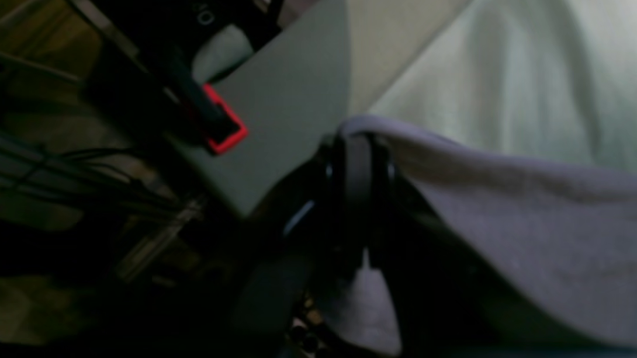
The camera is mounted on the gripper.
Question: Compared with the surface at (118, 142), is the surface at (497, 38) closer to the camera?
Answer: Yes

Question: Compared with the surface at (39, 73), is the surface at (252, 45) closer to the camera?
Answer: Yes

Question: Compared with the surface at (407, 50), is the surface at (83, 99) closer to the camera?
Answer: No

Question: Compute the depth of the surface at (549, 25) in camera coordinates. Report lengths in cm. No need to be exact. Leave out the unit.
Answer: 28

